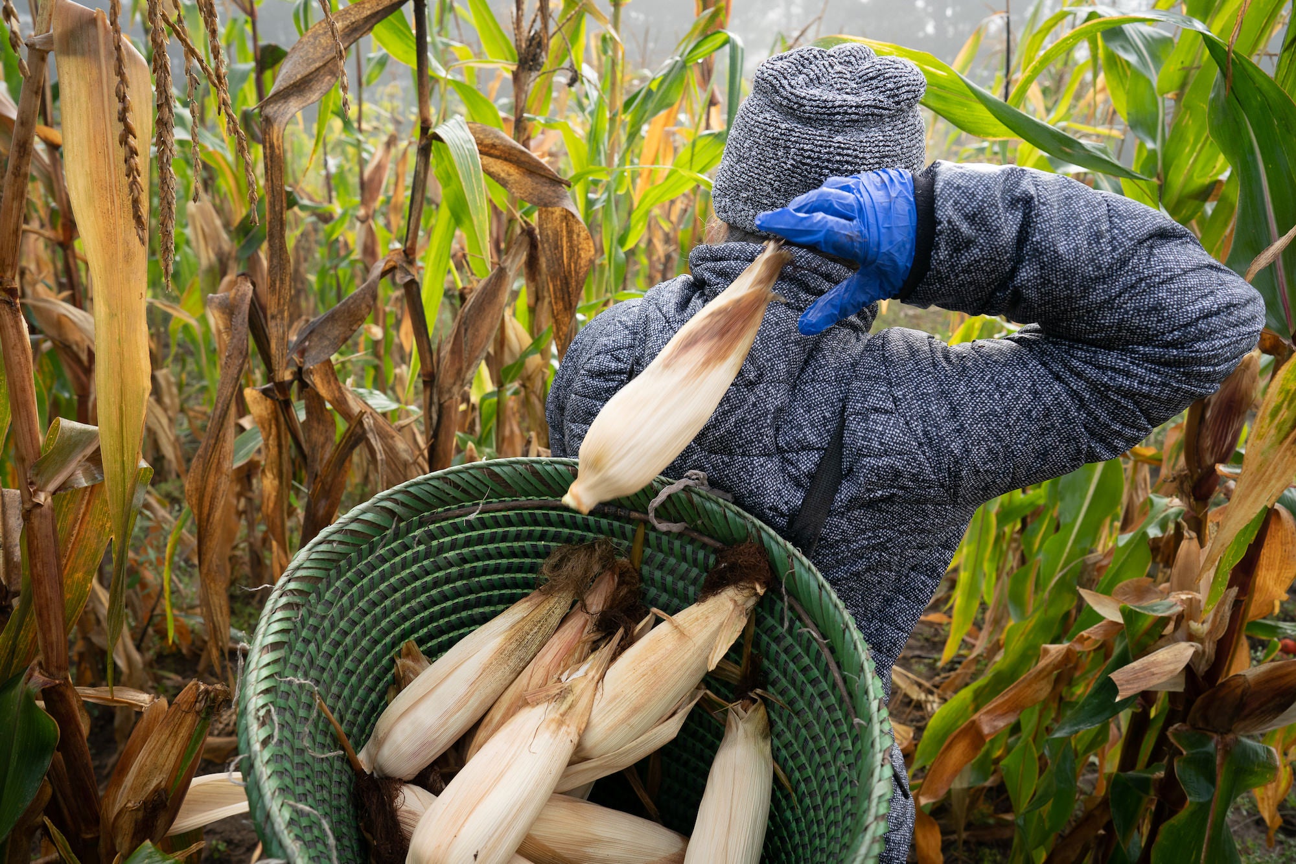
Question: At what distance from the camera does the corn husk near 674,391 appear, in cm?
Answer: 93.4

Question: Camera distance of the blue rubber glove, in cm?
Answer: 93.7

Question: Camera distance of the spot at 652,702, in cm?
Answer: 109.5

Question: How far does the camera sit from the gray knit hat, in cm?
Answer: 100.6

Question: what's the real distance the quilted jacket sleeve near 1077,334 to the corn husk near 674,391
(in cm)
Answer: 36.7

